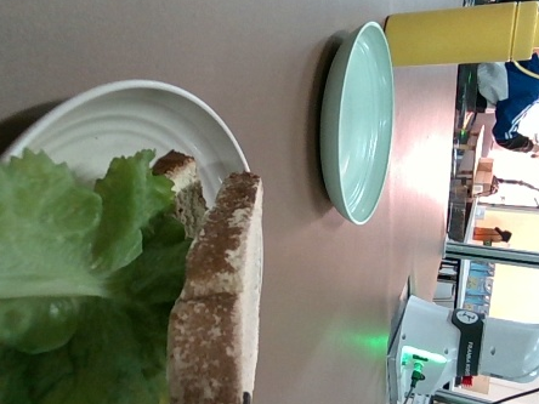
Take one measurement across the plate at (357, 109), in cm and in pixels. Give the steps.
Physical span ≈ 19.5 cm
Opposite edges: (356, 29), (356, 223)
Span in the image = 223 − 29 = 194 px
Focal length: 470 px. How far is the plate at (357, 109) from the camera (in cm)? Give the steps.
Depth = focal length × physical span / span in the image = 470 × 19.5 / 194 = 47.2 cm
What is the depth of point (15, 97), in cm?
16.9
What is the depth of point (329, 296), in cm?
52.1
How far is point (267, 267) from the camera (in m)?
0.372
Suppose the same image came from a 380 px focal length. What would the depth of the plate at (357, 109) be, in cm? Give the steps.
Depth = focal length × physical span / span in the image = 380 × 19.5 / 194 = 38.2 cm
